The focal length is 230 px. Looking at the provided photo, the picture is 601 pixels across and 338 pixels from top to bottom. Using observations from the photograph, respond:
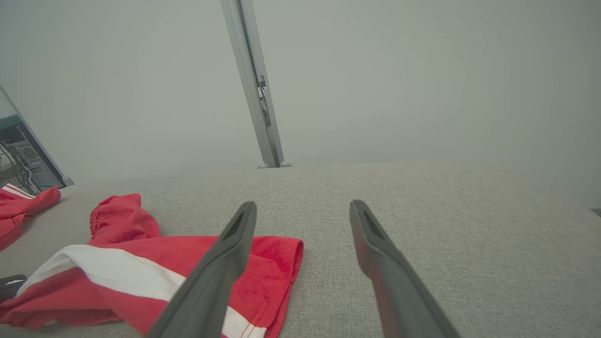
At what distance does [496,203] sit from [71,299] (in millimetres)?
455

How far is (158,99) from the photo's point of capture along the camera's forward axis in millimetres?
715

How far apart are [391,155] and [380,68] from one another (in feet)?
0.780

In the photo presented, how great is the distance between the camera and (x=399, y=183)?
34.4 cm

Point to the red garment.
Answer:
(24,202)

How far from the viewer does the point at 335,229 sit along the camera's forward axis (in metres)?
0.271

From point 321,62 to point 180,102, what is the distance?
44.7cm

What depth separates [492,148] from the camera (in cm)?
60.1

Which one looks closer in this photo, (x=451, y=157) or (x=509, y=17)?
(x=509, y=17)

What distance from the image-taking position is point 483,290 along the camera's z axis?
0.190m

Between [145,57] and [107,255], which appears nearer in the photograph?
[107,255]

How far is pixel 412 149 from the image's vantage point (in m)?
0.652

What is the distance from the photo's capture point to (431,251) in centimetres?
23.0

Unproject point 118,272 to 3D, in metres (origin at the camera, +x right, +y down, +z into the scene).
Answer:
(-0.141, 0.067, 0.175)

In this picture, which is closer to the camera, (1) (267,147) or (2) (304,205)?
(2) (304,205)

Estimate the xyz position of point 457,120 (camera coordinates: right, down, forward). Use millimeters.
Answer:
(404, -171, 586)

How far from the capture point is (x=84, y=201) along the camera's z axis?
0.447 metres

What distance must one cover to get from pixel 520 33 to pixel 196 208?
730mm
